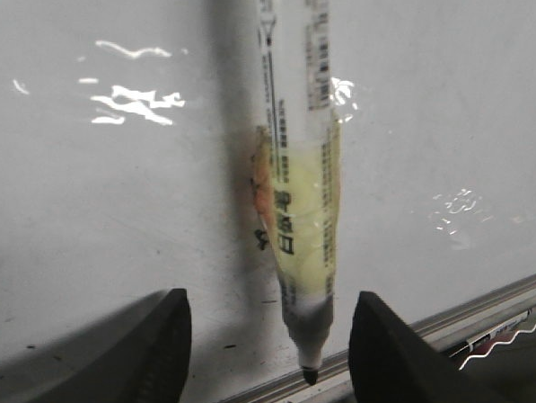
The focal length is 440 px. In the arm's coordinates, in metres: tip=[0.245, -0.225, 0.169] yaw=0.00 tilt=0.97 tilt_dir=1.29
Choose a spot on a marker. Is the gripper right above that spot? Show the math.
Marker: pixel (302, 178)
Going straight down, the gripper lands at: (242, 341)
Offset right in the picture ≈ -0.006 m (measured in the arm's xy plane; from this camera angle, the point appears right of the landing spot)
Offset up in the picture ≈ 0.026 m
Picture right, in the arm's axes = (cos(yaw), sin(yaw)) = (cos(0.00), sin(0.00)) = (1.000, 0.000)
Picture up, in the arm's axes = (-sin(yaw), cos(yaw)) = (0.000, 1.000)
Move = offset right · picture right + offset up · picture up = -0.006 · (1.000, 0.000) + 0.026 · (0.000, 1.000) = (-0.006, 0.026) m
New position = tip + move = (0.245, -0.225) + (-0.006, 0.026) = (0.239, -0.199) m
Length of the move = √((-0.006)² + 0.026²) = 0.027 m
Lined up (within 0.02 m)? 0.027 ≥ 0.02, so no
